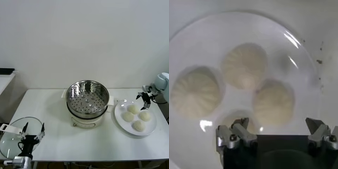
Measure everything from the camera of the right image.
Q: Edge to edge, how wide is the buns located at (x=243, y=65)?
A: 8.9 cm.
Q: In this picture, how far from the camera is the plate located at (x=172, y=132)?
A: 26.9 cm.
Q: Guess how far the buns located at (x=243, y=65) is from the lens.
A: 30.1 cm.
